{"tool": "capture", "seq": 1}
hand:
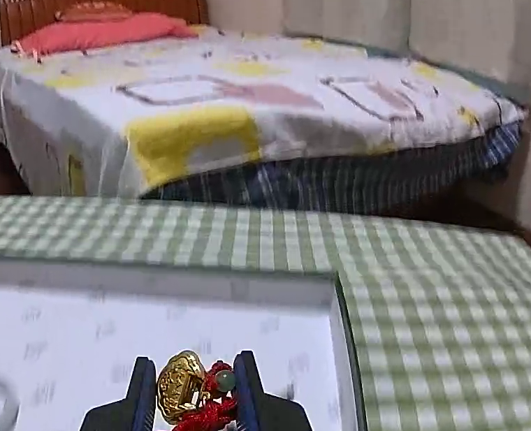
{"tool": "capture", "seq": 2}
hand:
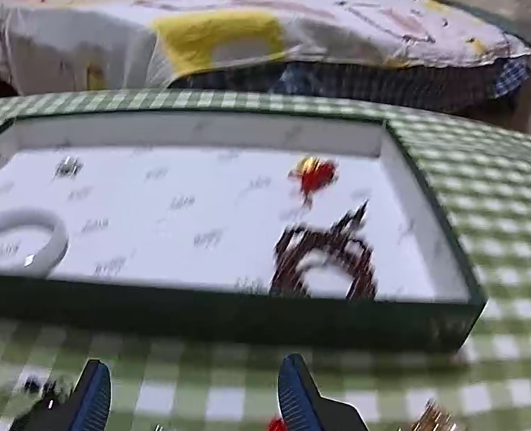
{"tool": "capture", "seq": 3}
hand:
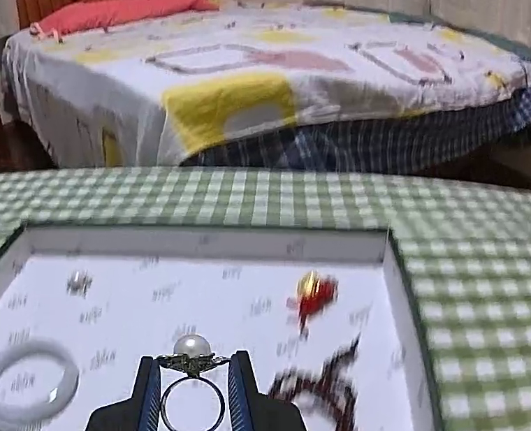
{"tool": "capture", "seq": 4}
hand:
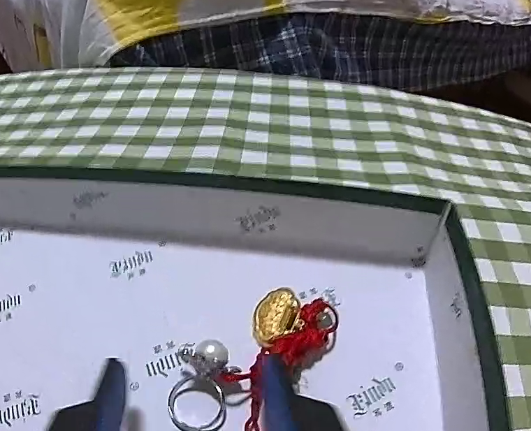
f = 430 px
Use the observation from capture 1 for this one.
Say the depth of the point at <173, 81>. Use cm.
About 86.9 centimeters from the camera.
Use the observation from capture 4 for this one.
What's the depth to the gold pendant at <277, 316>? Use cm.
Maybe 14.8 centimeters.
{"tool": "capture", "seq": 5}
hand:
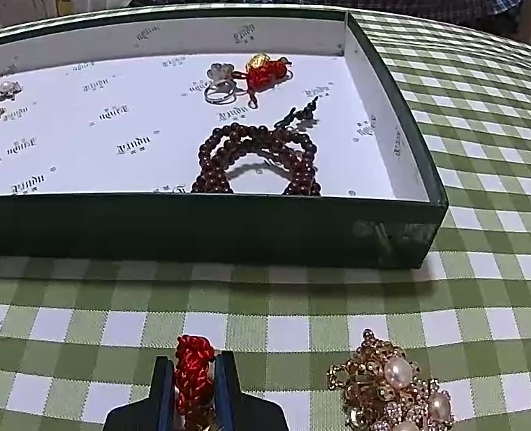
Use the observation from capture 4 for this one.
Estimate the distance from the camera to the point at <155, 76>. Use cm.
34.0 centimeters.
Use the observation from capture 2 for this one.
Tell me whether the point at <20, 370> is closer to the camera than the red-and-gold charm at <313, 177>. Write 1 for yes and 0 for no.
1
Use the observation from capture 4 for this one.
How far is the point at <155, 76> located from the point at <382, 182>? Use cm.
Approximately 21.2 centimeters.
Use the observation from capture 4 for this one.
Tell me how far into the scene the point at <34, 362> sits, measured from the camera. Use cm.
Depth: 13.3 centimeters.
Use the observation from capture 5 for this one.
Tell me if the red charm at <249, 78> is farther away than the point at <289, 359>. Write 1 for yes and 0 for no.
1
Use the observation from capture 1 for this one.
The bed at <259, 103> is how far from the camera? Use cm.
The depth is 72.3 centimeters.
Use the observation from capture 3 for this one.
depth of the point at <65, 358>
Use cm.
Around 25.3 centimeters.
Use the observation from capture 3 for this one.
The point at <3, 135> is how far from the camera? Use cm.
Around 190.4 centimeters.
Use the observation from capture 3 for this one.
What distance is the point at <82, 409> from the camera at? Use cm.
It's roughly 22.6 centimeters from the lens.
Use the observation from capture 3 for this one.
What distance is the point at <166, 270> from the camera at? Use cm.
Roughly 34.5 centimeters.
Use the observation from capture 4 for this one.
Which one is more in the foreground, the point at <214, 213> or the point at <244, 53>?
The point at <214, 213> is nearer.
